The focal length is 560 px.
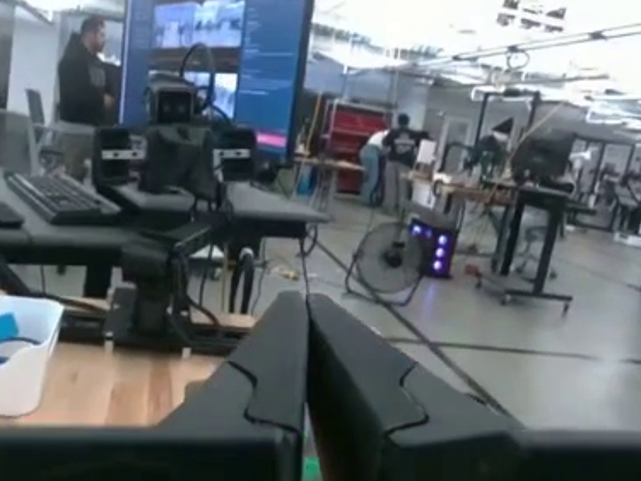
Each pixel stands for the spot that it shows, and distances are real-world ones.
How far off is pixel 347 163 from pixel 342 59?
0.984m

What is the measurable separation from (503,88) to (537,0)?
0.846 m

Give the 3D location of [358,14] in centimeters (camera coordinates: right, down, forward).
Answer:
(34.1, -211.6, 521.5)

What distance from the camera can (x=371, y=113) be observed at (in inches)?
213.11

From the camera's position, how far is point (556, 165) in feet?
15.992

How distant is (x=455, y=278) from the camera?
5.358m

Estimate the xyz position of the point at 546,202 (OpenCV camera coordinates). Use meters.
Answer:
(1.880, -0.323, 4.950)

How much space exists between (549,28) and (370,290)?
10.598 feet

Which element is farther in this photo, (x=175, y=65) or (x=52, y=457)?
(x=175, y=65)

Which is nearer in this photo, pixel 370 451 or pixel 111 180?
pixel 370 451

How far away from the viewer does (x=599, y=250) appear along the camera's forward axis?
6.217 m

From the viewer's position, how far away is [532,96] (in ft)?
18.522

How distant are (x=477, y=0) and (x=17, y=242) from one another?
17.799 feet

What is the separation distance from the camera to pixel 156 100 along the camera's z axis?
0.624 metres

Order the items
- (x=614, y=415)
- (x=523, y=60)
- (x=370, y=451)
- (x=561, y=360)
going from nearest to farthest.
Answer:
(x=370, y=451)
(x=614, y=415)
(x=561, y=360)
(x=523, y=60)

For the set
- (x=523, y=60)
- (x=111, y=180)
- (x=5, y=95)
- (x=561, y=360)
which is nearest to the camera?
(x=111, y=180)

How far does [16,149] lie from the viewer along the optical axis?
312.7 centimetres

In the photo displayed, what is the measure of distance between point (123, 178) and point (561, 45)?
5.874m

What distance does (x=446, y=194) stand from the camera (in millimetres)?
5286

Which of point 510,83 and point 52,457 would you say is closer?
point 52,457

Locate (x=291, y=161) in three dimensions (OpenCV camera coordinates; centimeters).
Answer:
(-5.9, -15.3, 108.1)

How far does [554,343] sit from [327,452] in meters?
4.371

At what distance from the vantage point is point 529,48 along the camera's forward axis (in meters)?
5.593
